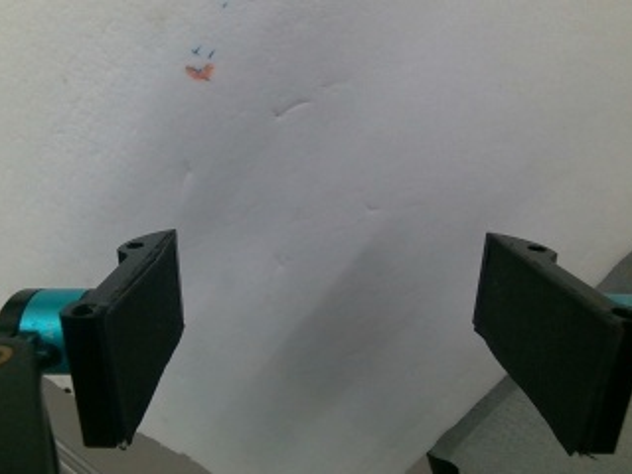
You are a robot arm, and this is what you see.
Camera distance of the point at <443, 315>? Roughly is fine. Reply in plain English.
The z-distance from the camera to the point at <443, 315> is 246 mm.
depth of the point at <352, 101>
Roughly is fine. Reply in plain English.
The distance between the lens and the point at <352, 101> is 172 mm.
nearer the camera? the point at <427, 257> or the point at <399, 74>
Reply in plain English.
Of the two, the point at <427, 257> and the point at <399, 74>, the one nearest the camera is the point at <399, 74>.
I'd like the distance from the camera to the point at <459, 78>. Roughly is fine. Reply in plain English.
The point at <459, 78> is at a depth of 183 mm.
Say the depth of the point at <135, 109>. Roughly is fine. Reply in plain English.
The distance from the camera to the point at <135, 109> comes out to 164 mm.
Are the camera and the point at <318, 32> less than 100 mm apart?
Nope.
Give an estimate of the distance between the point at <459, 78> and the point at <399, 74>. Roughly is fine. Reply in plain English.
Going straight from the point at <459, 78> to the point at <399, 74> covers 28 mm.
